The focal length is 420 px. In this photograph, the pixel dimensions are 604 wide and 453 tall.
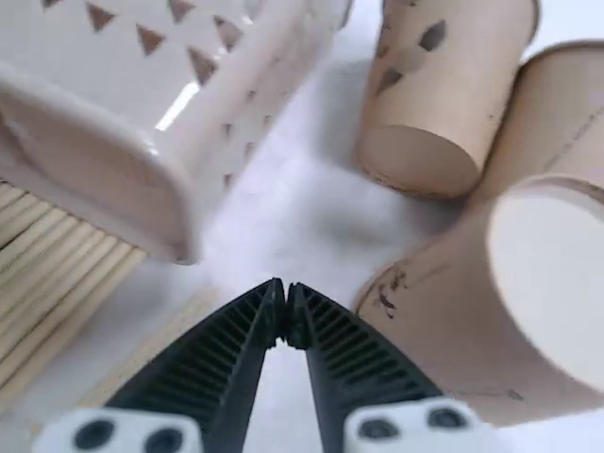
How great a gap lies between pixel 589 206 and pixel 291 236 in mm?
109

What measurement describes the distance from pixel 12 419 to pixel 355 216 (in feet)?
0.45

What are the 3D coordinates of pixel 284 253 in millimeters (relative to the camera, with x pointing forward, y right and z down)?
(168, -11, 11)

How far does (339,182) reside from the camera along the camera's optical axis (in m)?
0.18

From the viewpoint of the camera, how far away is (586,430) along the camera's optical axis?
0.16 m

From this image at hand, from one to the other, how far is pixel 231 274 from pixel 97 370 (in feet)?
0.18

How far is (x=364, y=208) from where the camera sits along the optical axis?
181 mm

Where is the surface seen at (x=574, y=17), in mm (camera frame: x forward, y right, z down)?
(266, 165, -132)

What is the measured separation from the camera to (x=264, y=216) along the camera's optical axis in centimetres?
17.3

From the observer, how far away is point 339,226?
176mm

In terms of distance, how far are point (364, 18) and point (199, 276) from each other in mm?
165

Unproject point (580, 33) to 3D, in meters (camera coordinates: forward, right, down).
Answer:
(0.260, 0.165, -0.119)

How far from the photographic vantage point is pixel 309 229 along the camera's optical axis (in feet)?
0.57

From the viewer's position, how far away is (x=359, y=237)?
17.5 centimetres

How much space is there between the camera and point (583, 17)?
0.27m

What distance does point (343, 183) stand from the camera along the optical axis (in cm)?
18.5
